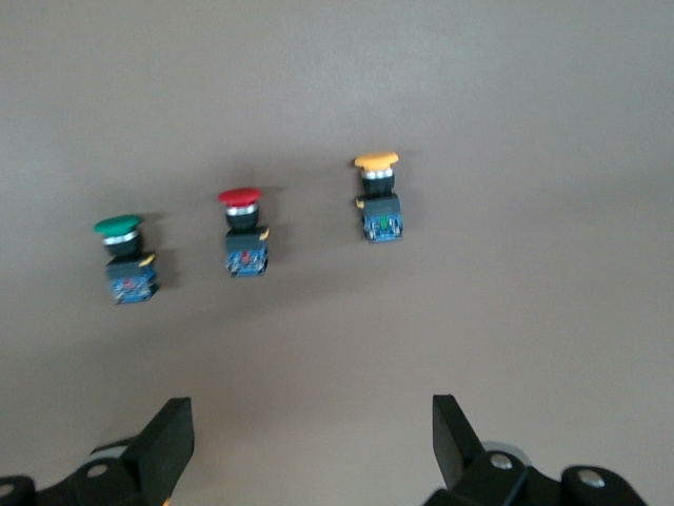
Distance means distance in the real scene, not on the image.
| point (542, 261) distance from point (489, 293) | 6.3 centimetres. |
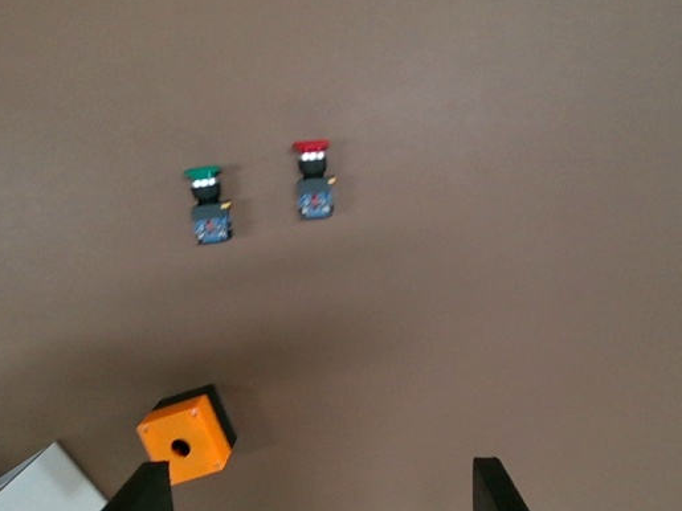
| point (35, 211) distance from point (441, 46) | 47.2 centimetres. |
